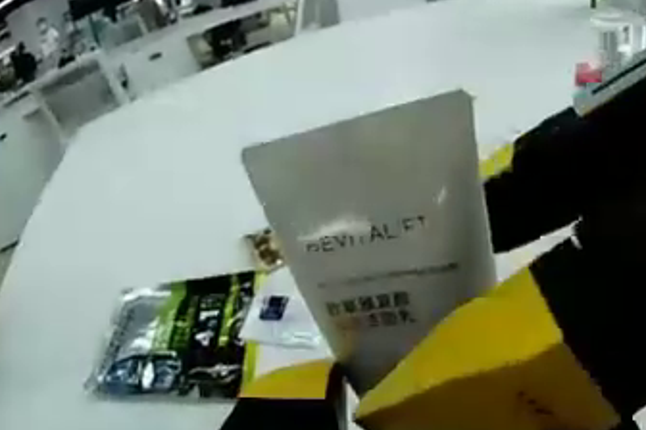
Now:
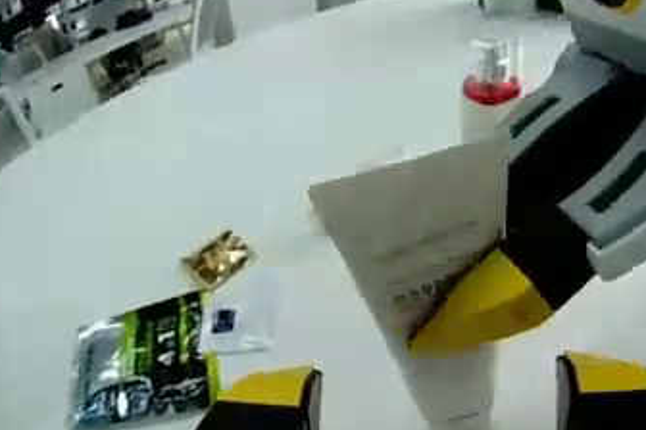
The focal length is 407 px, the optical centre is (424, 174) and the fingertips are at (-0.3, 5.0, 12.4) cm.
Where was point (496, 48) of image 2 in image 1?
[616, 31]
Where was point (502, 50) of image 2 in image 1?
[623, 34]
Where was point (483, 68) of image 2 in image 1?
[598, 54]
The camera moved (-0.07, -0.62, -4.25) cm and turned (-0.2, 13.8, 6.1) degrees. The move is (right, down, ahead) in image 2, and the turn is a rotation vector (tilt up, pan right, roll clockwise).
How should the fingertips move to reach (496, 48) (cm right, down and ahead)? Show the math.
Same point in image 1: (616, 31)
Lens distortion: too large to triangulate
Depth ≈ 27.5 cm
Right of the camera ≈ 5.1 cm
Down from the camera ≈ -8.9 cm
From the fingertips = (right, down, depth) - fingertips = (5.1, -8.9, 27.5) - (-0.3, 5.0, 12.4) = (5.4, -13.9, 15.1) cm
Between the fingers? no
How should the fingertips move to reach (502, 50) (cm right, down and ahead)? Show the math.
Same point in image 1: (623, 34)
Lens distortion: too large to triangulate
Depth ≈ 27.8 cm
Right of the camera ≈ 5.6 cm
Down from the camera ≈ -8.8 cm
From the fingertips = (right, down, depth) - fingertips = (5.6, -8.8, 27.8) - (-0.3, 5.0, 12.4) = (5.9, -13.8, 15.4) cm
Between the fingers? no
